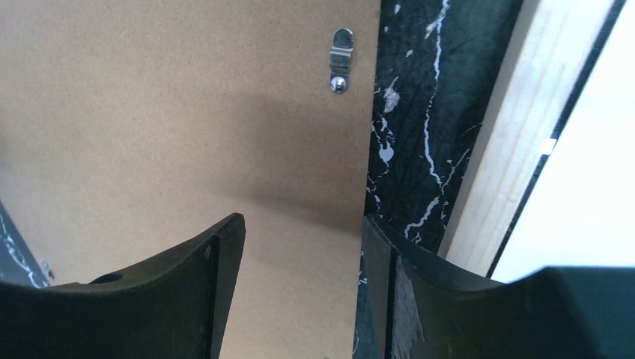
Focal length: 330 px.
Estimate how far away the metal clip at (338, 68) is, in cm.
11.9
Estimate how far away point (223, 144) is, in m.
0.160
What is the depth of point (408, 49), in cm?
11.2
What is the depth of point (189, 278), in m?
0.086
